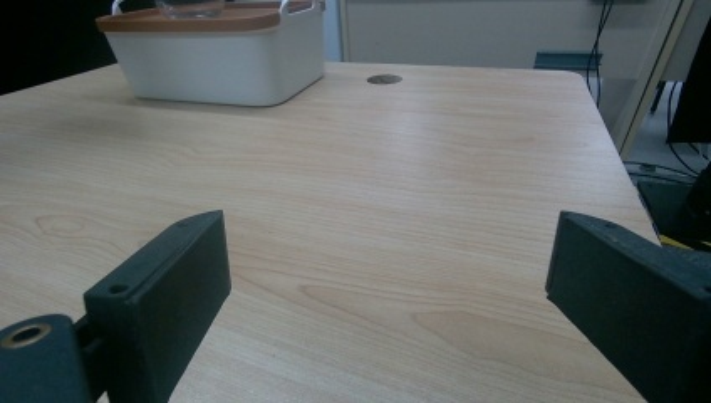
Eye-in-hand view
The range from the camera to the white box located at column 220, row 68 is 51.0 centimeters.
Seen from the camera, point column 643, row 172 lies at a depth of 169.2 centimeters.
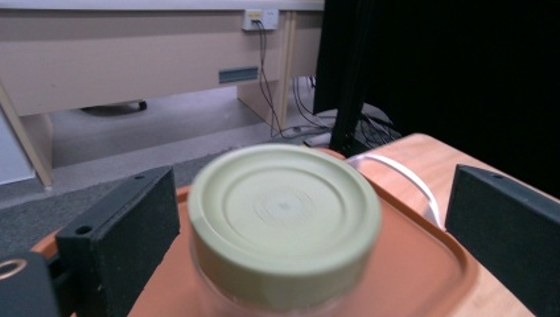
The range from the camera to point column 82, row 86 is 114.8 centimeters.
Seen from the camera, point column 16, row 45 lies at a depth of 97.2 centimeters.
